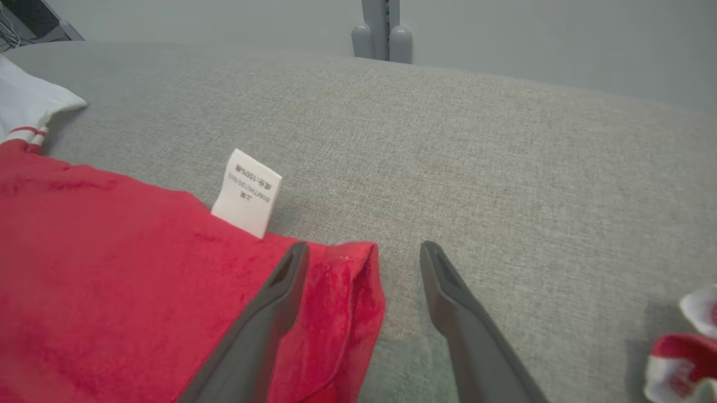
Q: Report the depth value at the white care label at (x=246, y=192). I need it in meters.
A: 0.111
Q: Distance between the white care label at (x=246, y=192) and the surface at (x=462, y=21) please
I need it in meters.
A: 0.468
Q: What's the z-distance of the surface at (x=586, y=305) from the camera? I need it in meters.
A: 0.102
